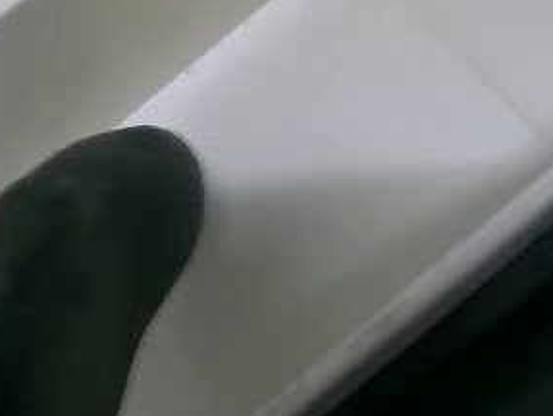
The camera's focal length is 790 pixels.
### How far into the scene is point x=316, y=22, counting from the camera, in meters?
0.12 meters

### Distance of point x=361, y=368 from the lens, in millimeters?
69 millimeters

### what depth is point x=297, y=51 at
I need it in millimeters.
119 millimeters

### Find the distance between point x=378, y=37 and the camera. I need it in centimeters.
12 centimeters

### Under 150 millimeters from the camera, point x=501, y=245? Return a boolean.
True

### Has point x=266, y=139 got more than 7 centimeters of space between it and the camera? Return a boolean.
True

